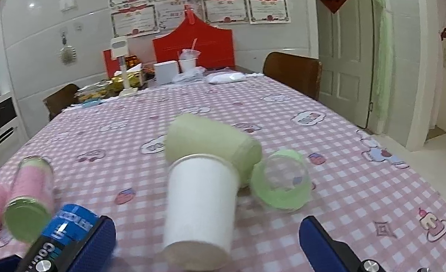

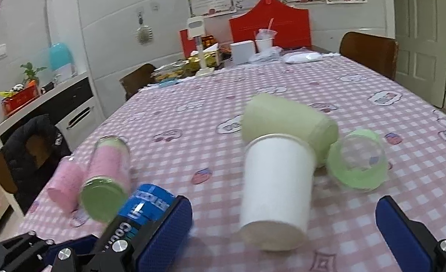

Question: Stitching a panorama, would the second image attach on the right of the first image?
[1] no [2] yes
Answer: 1

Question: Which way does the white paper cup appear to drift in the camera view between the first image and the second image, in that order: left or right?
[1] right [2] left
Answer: 1

